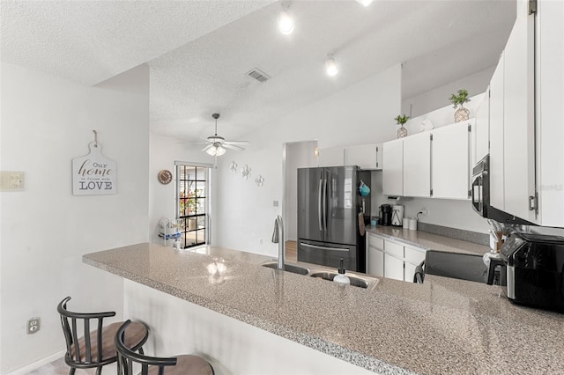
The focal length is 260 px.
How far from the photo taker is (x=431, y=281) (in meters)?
1.44

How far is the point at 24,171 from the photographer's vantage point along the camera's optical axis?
1969 millimetres

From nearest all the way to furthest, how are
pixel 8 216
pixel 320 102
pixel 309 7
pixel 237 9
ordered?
pixel 237 9
pixel 8 216
pixel 309 7
pixel 320 102

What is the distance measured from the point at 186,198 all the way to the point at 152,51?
4.26 meters

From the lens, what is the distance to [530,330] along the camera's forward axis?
761mm

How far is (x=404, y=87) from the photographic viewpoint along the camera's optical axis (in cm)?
439

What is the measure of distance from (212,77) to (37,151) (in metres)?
2.04

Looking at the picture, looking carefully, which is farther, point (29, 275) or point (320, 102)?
point (320, 102)

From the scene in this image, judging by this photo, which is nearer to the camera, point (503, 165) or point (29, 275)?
point (503, 165)

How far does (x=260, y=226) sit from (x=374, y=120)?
3.12 metres

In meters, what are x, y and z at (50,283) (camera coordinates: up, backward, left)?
(-0.77, -2.11, 1.86)

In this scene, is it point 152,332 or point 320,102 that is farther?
point 320,102

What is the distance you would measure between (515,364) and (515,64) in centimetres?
92

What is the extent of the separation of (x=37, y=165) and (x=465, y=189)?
3628 mm

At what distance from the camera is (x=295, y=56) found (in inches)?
127

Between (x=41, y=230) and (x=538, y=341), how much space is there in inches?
115

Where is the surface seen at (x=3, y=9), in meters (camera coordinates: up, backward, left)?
(1.00, -1.47, 1.56)

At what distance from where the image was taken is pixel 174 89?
11.5 ft

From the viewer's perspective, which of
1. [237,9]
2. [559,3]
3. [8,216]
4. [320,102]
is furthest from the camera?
[320,102]

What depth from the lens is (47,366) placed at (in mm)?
2027

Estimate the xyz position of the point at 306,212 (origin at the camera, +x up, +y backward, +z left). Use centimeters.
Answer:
(-37, -389, -36)

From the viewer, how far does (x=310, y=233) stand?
3.83 m

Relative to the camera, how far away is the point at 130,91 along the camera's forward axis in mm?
2592
